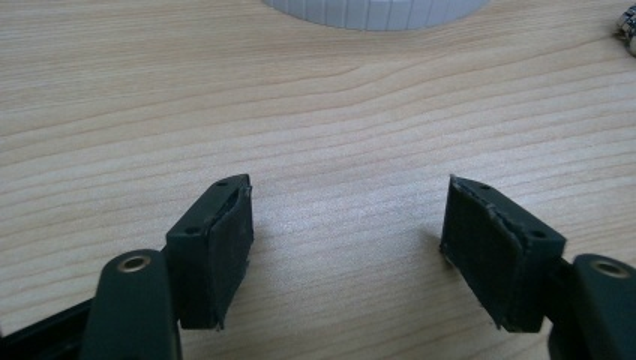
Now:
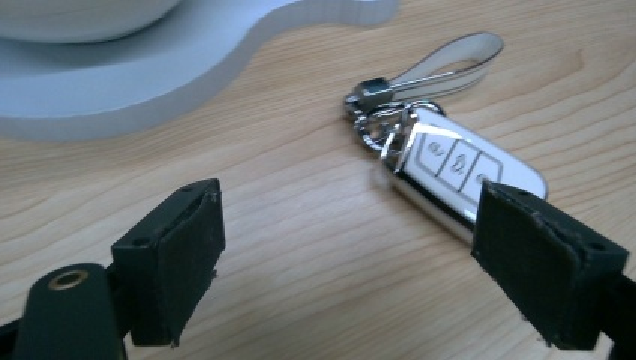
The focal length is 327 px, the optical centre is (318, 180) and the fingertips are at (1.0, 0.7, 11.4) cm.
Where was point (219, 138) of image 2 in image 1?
[493, 40]
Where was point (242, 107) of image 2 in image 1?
[507, 19]
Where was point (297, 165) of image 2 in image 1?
[574, 68]
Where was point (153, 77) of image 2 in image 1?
out of view
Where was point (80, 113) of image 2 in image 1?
out of view
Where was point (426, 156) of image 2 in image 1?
out of view
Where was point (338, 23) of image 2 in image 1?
out of view
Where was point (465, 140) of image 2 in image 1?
out of view
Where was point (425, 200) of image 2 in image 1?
out of view
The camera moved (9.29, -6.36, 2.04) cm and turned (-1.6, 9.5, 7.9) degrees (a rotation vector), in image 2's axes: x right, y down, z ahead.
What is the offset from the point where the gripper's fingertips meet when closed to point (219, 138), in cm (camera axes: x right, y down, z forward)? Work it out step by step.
Match in image 1: (493, 40)
Lens distortion: small
Corrected for the turn = (493, 40) rotated by (1.6, -9.5, -7.9) degrees = (411, 21)
Disparity in x = 411 − 219 = 192 px
Pixels from centre = 411 − 318 = 93 px
Depth = (focal length × move right − pixels from centre × move ahead) ÷ disparity = (327 × 9.29 − 93 × 2.04) ÷ 192 = (3037.83 − 189.72) ÷ 192 = 2848.11 ÷ 192 = 14.8 cm
Right of the camera = (x − centre x) × depth ÷ focal length = (219 − 318) × 14.8 ÷ 327 = -4.5 cm
Down from the camera = (y − centre y) × depth ÷ focal length = (138 − 180) × 14.8 ÷ 327 = -1.9 cm
From the fingertips = (right, down, depth) − fingertips = (-4.5, -1.9, 14.8) − (1.0, 0.7, 11.4) = (-5.5, -2.6, 3.4) cm
Is that point where the fingertips would close? no
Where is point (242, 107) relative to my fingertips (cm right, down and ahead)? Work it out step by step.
Match in image 1: (507, 19)
Lens distortion: small
Corrected for the turn = (507, 19) rotated by (1.6, -9.5, -7.9) degrees = (420, 0)
Disparity in x = 420 − 242 = 178 px
Pixels from centre = 420 − 318 = 102 px
Depth = (focal length × move right − pixels from centre × move ahead) ÷ disparity = (327 × 9.29 − 102 × 2.04) ÷ 178 = (3037.83 − 208.08) ÷ 178 = 2829.75 ÷ 178 = 15.9 cm
Right of the camera = (x − centre x) × depth ÷ focal length = (242 − 318) × 15.9 ÷ 327 = -3.7 cm
Down from the camera = (y − centre y) × depth ÷ focal length = (107 − 180) × 15.9 ÷ 327 = -3.5 cm
From the fingertips = (right, down, depth) − fingertips = (-3.7, -3.5, 15.9) − (1.0, 0.7, 11.4) = (-4.7, -4.2, 4.5) cm
Is that point where the fingertips would close? no
